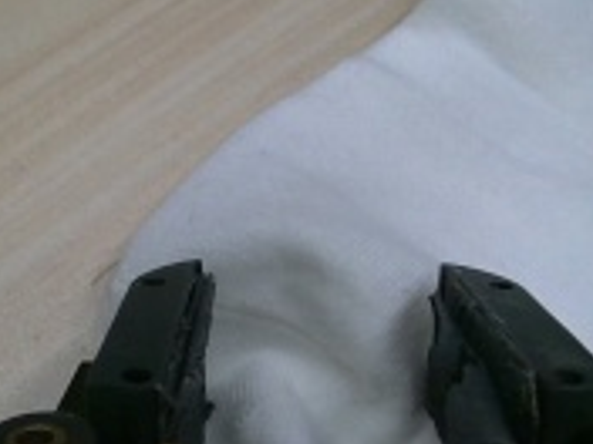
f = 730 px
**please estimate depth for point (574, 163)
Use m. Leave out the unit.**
0.136

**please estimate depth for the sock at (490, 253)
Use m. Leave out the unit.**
0.119

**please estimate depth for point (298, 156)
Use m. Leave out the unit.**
0.123

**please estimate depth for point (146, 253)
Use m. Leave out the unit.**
0.107

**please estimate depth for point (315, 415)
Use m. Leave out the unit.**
0.094

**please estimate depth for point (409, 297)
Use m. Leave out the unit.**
0.103

